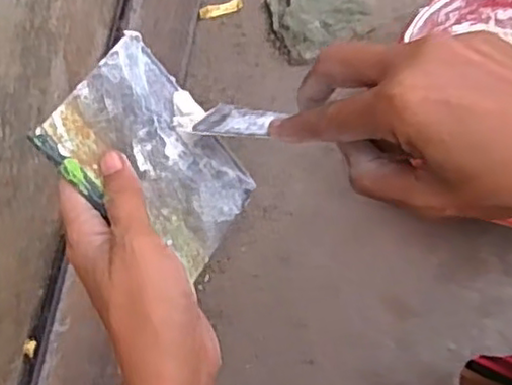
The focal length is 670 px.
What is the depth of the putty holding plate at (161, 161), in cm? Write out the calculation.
Opposite edges: (78, 85), (228, 227)
Physical span ~ 11.2 cm
Span in pixels = sqrt((228 - 78)**2 + (227 - 85)**2) = 207 px
Depth = focal length * physical span / span in pixels = 670 * 11.2 / 207 = 36.3 cm
